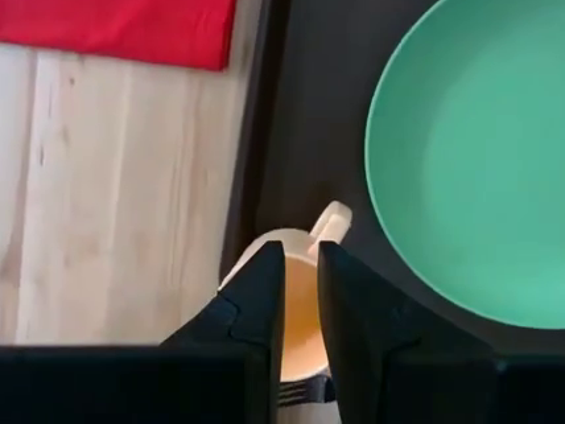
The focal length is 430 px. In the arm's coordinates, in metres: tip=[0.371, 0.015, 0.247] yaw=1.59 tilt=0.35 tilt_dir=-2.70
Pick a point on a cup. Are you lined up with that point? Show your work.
Cup: at (304, 357)
Going straight down, the gripper lands at: (325, 203)
Error right in the picture ≈ -0.012 m
Error up in the picture ≈ -0.097 m
Picture right, in the arm's axes = (cos(yaw), sin(yaw)) = (cos(1.59), sin(1.59)) = (-0.019, 1.000)
Picture up, in the arm's axes = (-sin(yaw), cos(yaw)) = (-1.000, -0.019)
Move = error right × picture right + error up × picture up = -0.012 × (-0.019, 1.000) + (-0.097) × (-1.000, -0.019) = (0.097, -0.010) m
Goal = tip + move = (0.371, 0.015) + (0.097, -0.010) = (0.468, 0.005) m
Distance to move = √(0.097² + (-0.010)²) = 0.098 m
Lined up (within 0.02 m)? 0.098 ≥ 0.02, so no
